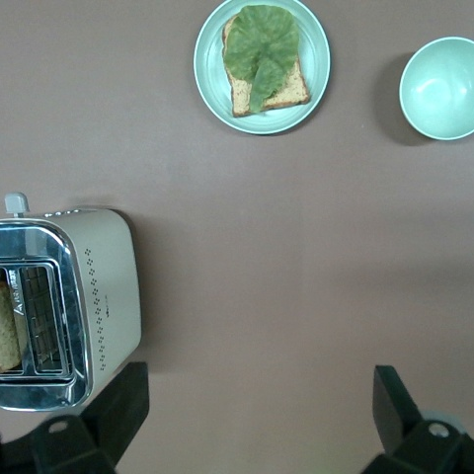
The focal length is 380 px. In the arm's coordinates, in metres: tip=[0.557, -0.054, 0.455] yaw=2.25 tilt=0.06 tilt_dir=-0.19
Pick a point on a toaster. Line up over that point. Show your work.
Toaster: at (66, 262)
Where the gripper would land: (292, 243)
Gap right in the picture ~ -0.265 m
Gap up in the picture ~ 0.004 m
Picture right, in the arm's axes = (cos(yaw), sin(yaw)) = (cos(2.25), sin(2.25)) = (-0.628, 0.778)
Picture up, in the arm's axes = (-sin(yaw), cos(yaw)) = (-0.778, -0.628)
Move = gap right * picture right + gap up * picture up = -0.265 * (-0.628, 0.778) + 0.004 * (-0.778, -0.628) = (0.163, -0.209) m
Target = tip + move = (0.557, -0.054) + (0.163, -0.209) = (0.720, -0.263) m
Distance to move = sqrt(0.163**2 + (-0.209)**2) = 0.265 m
Lined up to begin with (within 0.02 m)? 0.265 >= 0.02, so no
